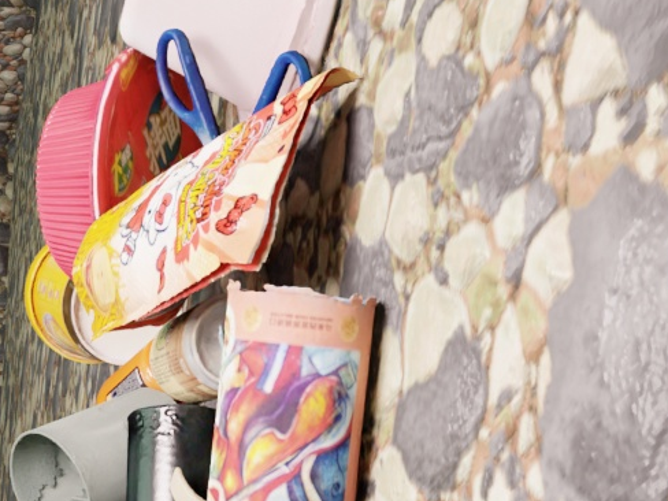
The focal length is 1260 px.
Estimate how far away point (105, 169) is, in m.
0.831
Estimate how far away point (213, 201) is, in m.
0.643
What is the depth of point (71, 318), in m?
0.978
